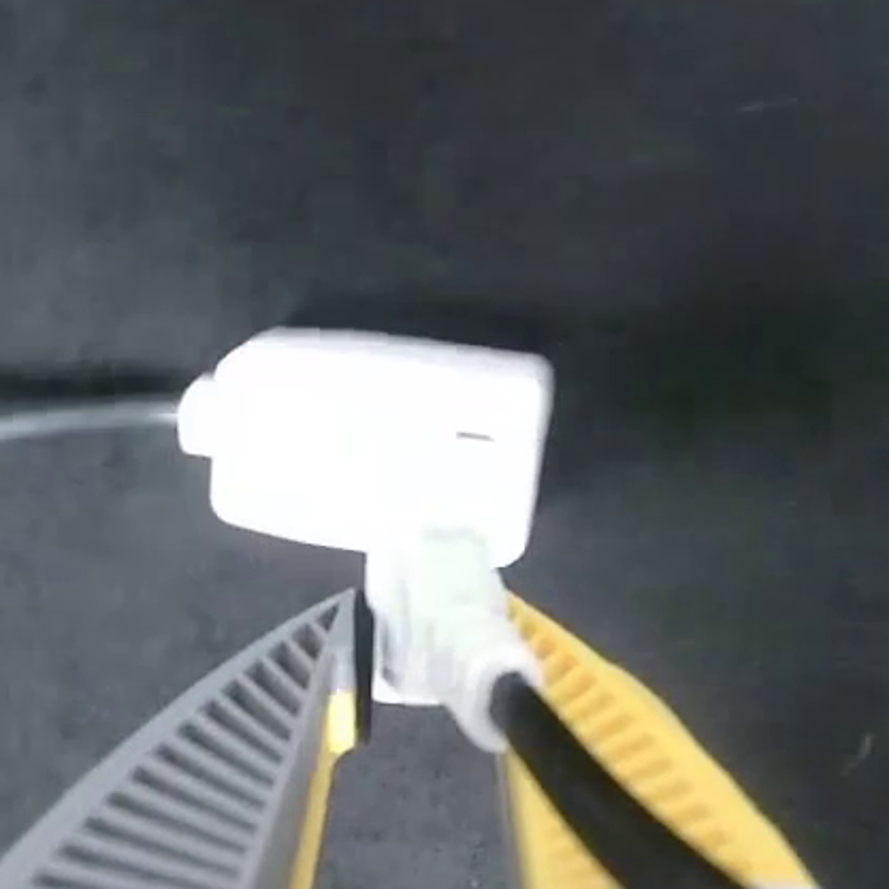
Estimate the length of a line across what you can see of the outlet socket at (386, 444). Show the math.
Real size ≈ 5.7 cm
Opposite edges: (177, 418), (541, 464)
Size in the image = √((541 - 177)² + (464 - 418)²) = 367 px
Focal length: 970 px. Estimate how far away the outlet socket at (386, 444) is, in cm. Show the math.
Depth = focal length × real size / size in the image = 970 × 5.7 / 367 = 15.1 cm
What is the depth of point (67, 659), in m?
0.186
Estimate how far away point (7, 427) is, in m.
0.172
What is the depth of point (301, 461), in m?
0.145
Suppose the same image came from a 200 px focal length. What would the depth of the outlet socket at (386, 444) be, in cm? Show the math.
Depth = focal length × real size / size in the image = 200 × 5.7 / 367 = 3.1 cm
